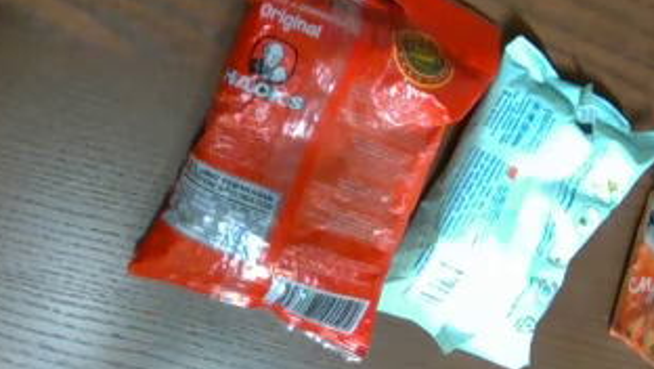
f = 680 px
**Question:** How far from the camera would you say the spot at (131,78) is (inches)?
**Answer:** about 11.1 in

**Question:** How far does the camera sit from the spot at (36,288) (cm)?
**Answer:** about 29.4 cm

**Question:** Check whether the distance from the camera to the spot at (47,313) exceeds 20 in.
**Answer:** no

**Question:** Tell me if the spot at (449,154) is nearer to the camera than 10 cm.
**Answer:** no

